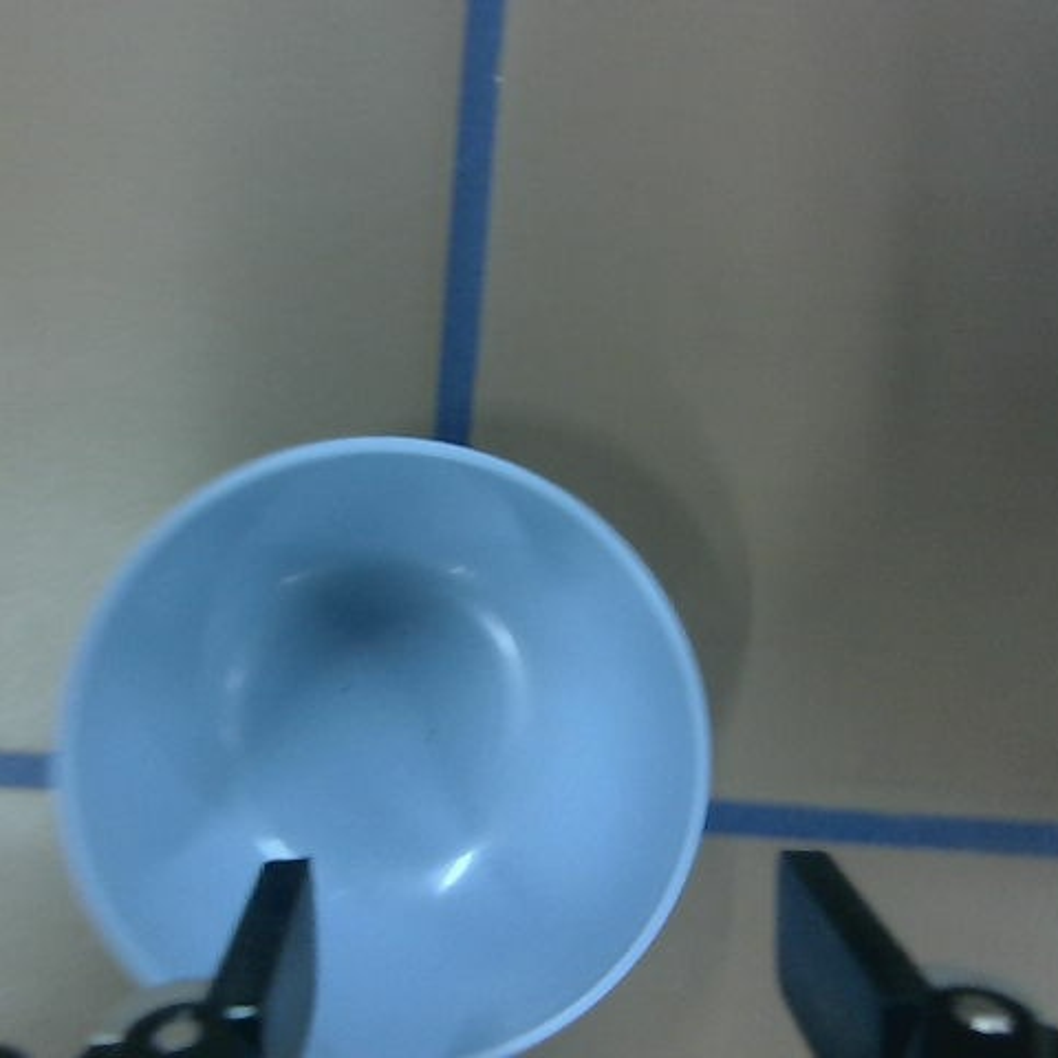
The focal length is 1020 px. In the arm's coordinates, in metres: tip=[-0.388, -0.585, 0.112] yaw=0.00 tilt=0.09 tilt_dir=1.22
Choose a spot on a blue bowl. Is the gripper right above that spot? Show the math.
Blue bowl: pixel (380, 660)
Going straight down, the gripper lands at: (502, 748)
Error right in the picture: about -0.030 m
Error up in the picture: about 0.023 m
Picture right, in the arm's axes = (cos(yaw), sin(yaw)) = (cos(0.00), sin(0.00)) = (1.000, 0.000)
Picture up, in the arm's axes = (-sin(yaw), cos(yaw)) = (0.000, 1.000)
Move = error right * picture right + error up * picture up = -0.030 * (1.000, 0.000) + 0.023 * (0.000, 1.000) = (-0.030, 0.023) m
Target = tip + move = (-0.388, -0.585) + (-0.030, 0.023) = (-0.418, -0.562) m
Distance to move = sqrt((-0.030)^2 + 0.023^2) = 0.038 m
Lined up (within 0.02 m)? 0.038 >= 0.02, so no
